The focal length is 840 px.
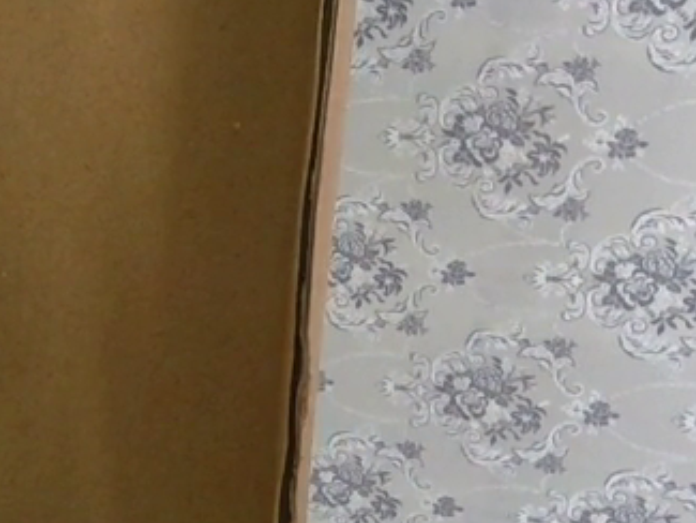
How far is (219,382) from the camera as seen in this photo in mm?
134

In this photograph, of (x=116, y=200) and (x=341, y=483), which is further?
(x=341, y=483)

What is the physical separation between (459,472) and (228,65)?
30.4 cm

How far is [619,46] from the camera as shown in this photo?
0.340 meters

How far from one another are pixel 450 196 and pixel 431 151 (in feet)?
0.069

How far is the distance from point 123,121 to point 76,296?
29 mm

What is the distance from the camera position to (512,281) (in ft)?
1.217

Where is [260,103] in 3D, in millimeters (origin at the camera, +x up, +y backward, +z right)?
(25, -132, -14)

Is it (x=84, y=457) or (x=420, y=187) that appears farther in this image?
(x=420, y=187)

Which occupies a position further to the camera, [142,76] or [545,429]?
[545,429]

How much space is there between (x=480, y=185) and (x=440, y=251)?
0.034 meters

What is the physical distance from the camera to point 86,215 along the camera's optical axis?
0.133 m

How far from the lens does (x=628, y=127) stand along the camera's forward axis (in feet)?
1.133

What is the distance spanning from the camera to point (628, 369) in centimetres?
36.6

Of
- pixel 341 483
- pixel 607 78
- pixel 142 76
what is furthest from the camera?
pixel 341 483

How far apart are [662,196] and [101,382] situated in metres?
0.273

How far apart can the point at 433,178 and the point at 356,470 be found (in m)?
0.149

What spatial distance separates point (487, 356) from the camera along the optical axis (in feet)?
1.252

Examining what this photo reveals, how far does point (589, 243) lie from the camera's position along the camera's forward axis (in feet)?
1.178

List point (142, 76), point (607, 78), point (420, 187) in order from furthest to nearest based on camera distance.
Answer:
point (420, 187), point (607, 78), point (142, 76)

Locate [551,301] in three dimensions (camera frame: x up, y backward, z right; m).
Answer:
(-0.018, -0.368, 0.086)

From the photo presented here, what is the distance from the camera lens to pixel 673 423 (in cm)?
36.6

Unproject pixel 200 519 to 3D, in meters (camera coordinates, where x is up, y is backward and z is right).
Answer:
(-0.043, -0.134, -0.024)
